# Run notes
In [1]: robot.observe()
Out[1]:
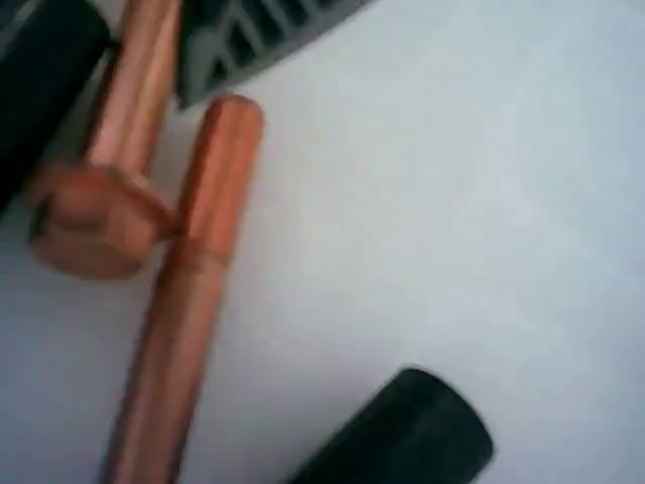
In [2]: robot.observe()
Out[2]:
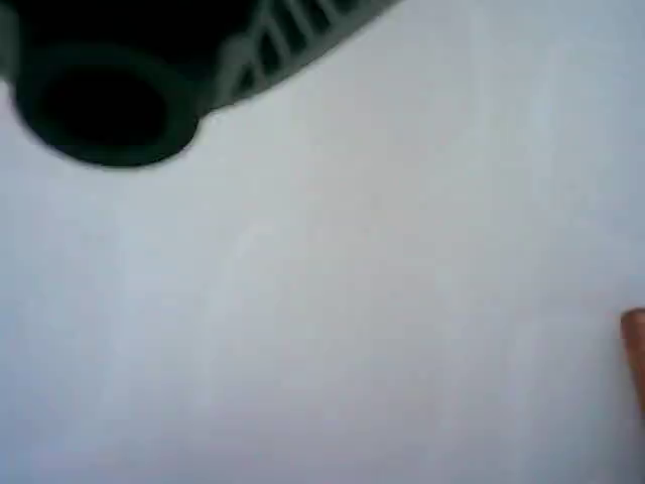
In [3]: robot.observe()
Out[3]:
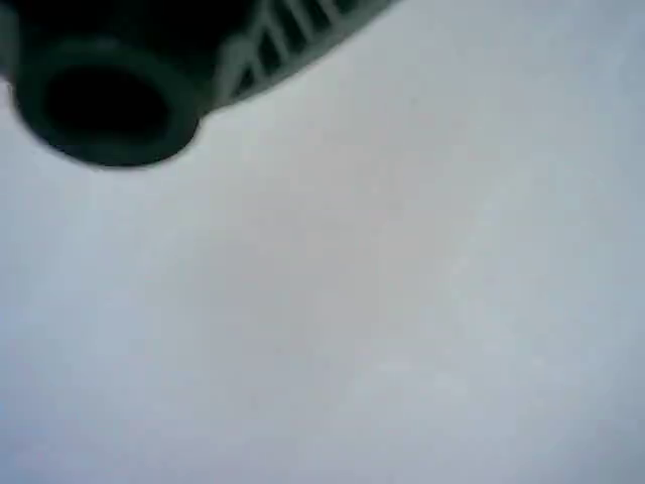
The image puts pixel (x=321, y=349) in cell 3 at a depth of 26.1 cm.
